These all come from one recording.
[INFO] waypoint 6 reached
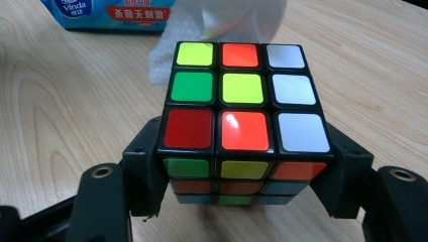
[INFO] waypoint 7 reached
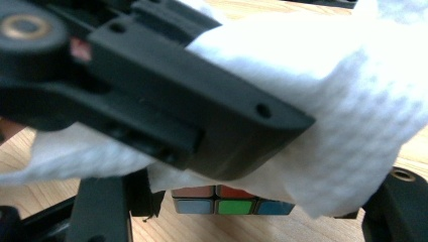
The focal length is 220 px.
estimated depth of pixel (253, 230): 14.1 cm.
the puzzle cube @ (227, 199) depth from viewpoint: 10.4 cm.
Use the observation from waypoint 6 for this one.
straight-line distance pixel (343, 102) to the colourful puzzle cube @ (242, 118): 15.0 cm.
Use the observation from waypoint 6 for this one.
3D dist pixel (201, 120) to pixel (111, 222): 4.0 cm.
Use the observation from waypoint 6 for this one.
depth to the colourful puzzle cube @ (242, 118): 7.6 cm.
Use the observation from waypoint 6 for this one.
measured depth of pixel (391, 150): 15.7 cm.
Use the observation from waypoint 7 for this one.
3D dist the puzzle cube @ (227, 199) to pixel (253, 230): 5.3 cm.
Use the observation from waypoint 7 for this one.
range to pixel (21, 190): 18.5 cm.
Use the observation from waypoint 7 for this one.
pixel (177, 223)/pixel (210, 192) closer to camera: Pixel (210, 192).
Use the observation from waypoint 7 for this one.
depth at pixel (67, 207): 6.9 cm.
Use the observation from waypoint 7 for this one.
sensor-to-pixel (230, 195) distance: 10.2 cm.
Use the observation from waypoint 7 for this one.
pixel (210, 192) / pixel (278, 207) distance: 3.6 cm.
